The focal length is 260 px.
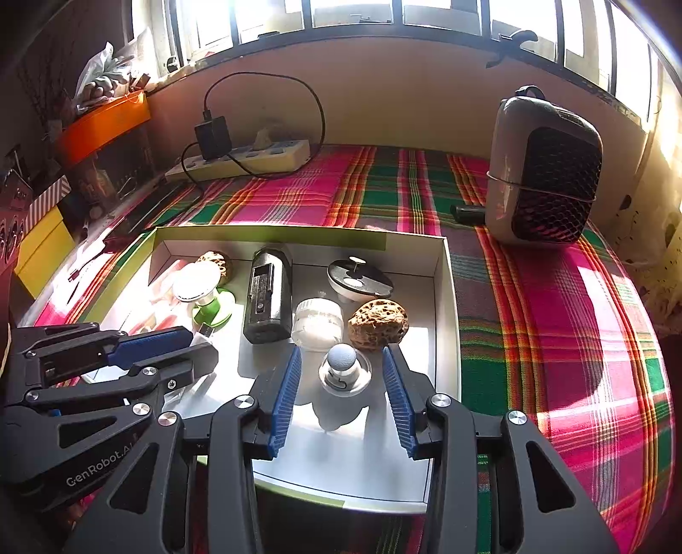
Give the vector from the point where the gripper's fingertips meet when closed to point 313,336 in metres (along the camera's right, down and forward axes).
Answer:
(-0.014, -0.011, 0.003)

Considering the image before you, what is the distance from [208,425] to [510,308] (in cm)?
18.8

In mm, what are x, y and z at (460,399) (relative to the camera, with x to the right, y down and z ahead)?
(47, 44, 87)

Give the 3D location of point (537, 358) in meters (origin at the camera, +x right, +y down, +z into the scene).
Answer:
(0.127, 0.047, 0.128)

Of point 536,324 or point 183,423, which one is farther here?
point 536,324

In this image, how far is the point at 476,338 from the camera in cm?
14.4

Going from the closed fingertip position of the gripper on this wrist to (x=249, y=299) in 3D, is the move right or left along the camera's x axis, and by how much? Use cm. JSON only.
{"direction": "left", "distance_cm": 5.5}

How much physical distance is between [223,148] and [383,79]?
0.278 meters

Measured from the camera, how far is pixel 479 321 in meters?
0.152

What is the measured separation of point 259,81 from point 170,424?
0.490 m

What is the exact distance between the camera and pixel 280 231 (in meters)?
0.175

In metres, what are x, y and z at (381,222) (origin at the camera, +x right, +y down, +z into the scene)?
(0.038, -0.057, 0.231)

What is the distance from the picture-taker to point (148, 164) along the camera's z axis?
43.0cm

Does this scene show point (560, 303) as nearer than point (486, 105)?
Yes

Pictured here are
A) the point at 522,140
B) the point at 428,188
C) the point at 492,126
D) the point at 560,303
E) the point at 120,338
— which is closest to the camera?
the point at 120,338

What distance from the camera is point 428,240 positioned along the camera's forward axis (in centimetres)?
15.5

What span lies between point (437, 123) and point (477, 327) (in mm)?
353

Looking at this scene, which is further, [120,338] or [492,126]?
[492,126]

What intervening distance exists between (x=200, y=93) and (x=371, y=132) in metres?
0.344

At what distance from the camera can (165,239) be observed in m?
0.205

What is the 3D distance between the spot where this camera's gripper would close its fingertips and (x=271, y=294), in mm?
56

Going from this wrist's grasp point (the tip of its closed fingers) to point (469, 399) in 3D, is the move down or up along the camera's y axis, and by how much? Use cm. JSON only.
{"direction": "down", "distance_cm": 2.5}

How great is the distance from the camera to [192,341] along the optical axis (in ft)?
0.469

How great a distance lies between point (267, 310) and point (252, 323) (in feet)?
0.035

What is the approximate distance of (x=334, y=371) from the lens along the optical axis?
0.387 feet

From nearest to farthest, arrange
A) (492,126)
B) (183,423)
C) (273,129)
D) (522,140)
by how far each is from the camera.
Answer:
(183,423), (522,140), (492,126), (273,129)

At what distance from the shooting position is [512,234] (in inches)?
7.13
